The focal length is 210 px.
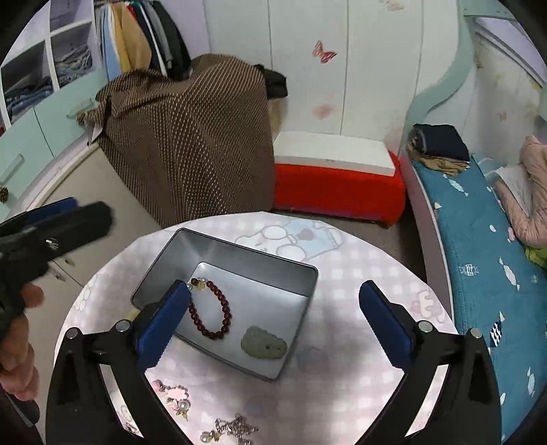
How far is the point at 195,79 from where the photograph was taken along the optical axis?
1.567 ft

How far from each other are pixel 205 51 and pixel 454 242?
4.775 ft

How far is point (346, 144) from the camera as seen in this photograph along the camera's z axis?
1039 millimetres

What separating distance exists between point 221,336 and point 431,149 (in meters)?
1.078

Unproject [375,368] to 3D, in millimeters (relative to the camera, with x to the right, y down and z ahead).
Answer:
(99, 139, 150)

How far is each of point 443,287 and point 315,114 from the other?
105.4 cm

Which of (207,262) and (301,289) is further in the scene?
(207,262)

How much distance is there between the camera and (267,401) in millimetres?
142

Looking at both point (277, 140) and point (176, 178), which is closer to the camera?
point (176, 178)

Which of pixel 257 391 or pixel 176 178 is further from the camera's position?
pixel 176 178

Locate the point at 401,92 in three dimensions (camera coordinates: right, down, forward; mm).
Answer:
(684, -697, 814)

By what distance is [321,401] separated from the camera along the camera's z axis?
0.137m

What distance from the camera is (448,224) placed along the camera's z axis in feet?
1.914

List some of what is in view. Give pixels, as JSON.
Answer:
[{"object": "pink charm", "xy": [174, 397]}]

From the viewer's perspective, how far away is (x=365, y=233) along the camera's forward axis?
1108 mm

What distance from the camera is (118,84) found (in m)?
0.529

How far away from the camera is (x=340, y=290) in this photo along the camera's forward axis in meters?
0.212

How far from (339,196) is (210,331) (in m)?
0.953
